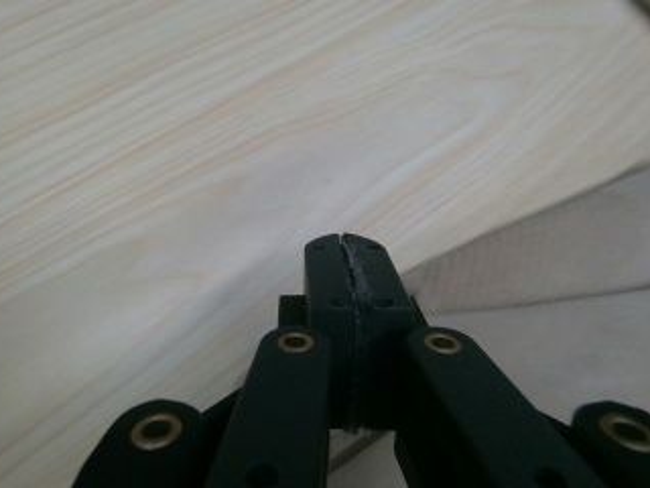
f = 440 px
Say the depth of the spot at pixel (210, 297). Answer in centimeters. 13.9 centimeters
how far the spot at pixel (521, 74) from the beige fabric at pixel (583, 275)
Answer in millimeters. 83 millimeters
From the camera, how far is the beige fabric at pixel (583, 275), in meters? 0.149 meters
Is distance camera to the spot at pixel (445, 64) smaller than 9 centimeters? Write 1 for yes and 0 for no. 0
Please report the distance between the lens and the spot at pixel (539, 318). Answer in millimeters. 143 millimeters
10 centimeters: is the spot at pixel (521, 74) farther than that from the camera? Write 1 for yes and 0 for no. 1
